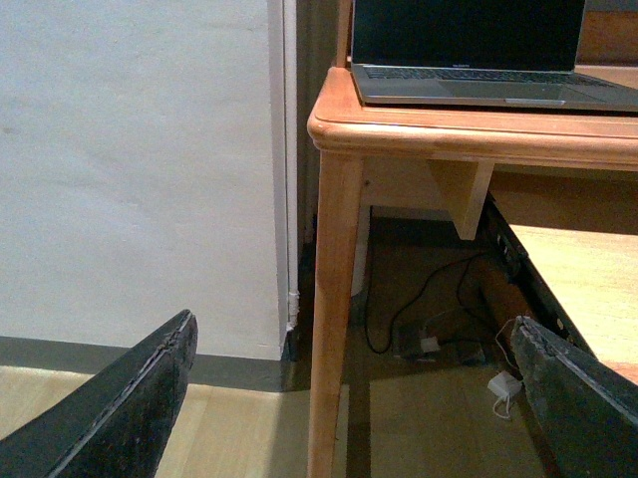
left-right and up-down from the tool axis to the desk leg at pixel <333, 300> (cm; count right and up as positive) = 0.8, -20.0
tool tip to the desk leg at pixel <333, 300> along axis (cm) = 26.7
